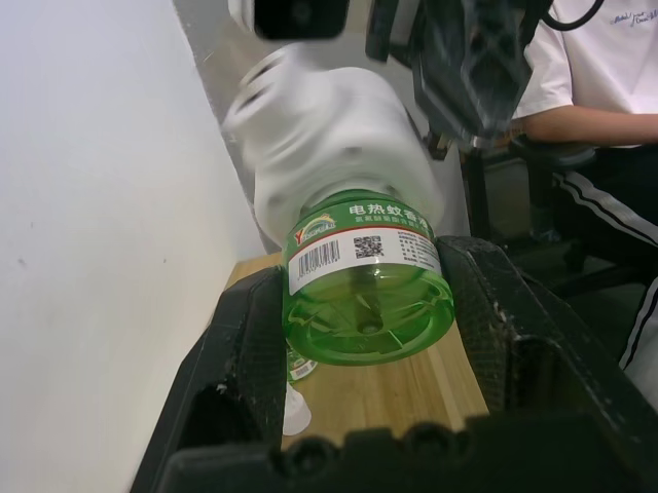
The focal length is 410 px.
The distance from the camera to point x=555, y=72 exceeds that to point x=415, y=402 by 0.491 meters.
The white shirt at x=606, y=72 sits 0.792 meters from the camera.
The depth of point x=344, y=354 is 0.104 meters.
